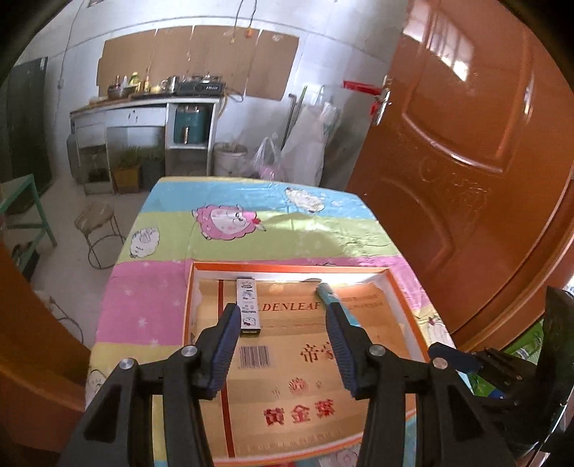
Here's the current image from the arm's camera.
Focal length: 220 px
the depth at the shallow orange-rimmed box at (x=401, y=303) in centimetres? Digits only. 29.6
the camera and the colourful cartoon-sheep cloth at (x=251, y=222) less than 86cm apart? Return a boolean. true
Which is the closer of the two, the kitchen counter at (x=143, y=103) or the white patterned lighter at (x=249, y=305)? white patterned lighter
